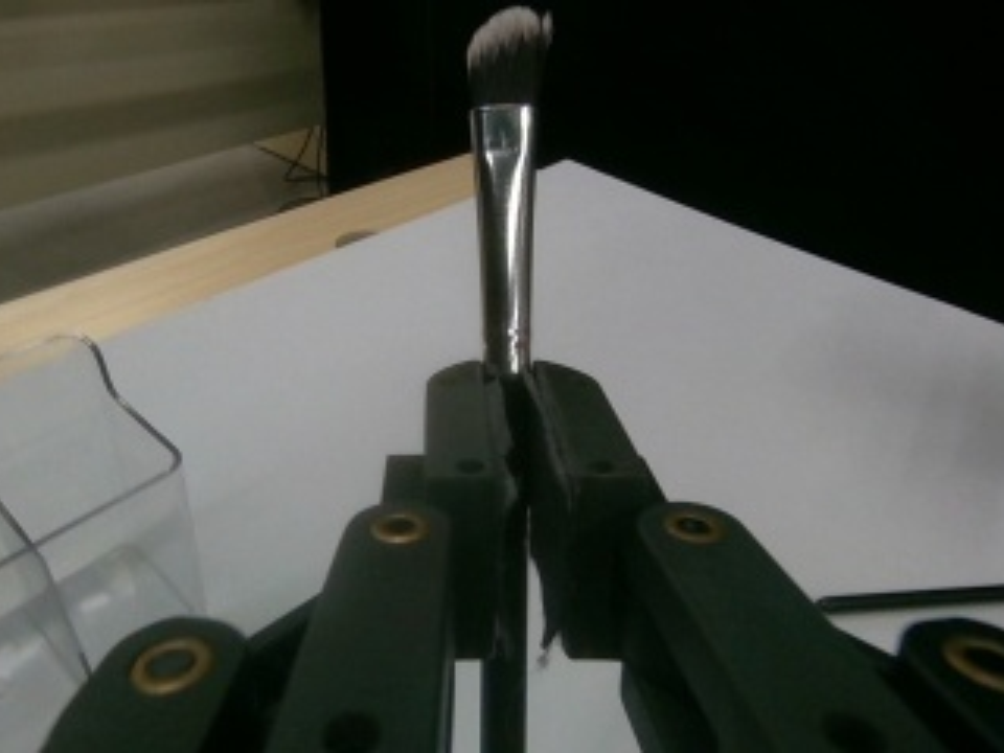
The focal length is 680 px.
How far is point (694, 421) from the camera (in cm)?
37.1
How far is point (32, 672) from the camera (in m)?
0.19
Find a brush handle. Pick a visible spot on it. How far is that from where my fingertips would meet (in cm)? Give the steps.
Where the fingertips would meet: pixel (501, 421), depth: about 11.4 cm
Brush handle: pixel (503, 120), depth: about 9.5 cm
Ahead = object depth - fingertip depth = 9.5 - 11.4 = -1.9 cm
Right of the fingertips: about -0.1 cm
Down from the fingertips: about -4.3 cm
Total distance = sqrt(ahead^2 + right^2 + down^2) = sqrt((-1.9)^2 + (-0.1)^2 + (-4.3)^2) = 4.7 cm
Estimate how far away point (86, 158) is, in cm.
140.4
